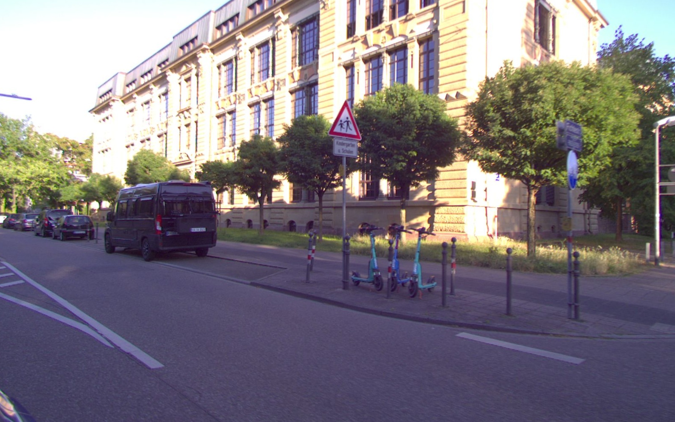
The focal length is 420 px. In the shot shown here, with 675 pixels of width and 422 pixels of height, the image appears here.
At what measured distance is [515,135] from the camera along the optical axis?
36.5 ft

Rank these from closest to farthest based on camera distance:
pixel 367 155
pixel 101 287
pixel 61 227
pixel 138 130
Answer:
pixel 101 287
pixel 367 155
pixel 61 227
pixel 138 130

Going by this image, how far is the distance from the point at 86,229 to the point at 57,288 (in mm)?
14899

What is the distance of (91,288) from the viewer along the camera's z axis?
941 cm

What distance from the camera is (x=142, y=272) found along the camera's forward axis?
12.2 m

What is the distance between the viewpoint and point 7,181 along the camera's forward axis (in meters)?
46.7

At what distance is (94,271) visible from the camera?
12.4m

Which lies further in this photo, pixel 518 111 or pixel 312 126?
pixel 312 126

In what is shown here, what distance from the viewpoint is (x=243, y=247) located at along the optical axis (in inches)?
856

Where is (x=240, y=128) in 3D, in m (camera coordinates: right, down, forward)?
(-7.99, -6.68, 35.35)

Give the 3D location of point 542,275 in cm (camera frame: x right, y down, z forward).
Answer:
(543, 165, 1107)

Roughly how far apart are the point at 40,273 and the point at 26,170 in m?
54.8

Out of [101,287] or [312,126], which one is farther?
[312,126]

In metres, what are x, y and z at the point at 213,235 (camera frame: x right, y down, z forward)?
(-3.95, 0.77, 13.70)

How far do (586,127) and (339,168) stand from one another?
9683 mm

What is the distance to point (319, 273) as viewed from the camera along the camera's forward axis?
11.8m

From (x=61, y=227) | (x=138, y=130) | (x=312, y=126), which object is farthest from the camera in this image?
(x=138, y=130)

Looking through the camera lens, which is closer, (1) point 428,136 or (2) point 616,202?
(1) point 428,136

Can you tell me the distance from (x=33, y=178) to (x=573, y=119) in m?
58.5

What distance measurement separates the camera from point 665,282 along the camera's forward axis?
10727mm

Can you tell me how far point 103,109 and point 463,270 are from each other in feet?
203

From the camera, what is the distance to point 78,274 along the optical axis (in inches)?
461

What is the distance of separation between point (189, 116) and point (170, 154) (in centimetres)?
542
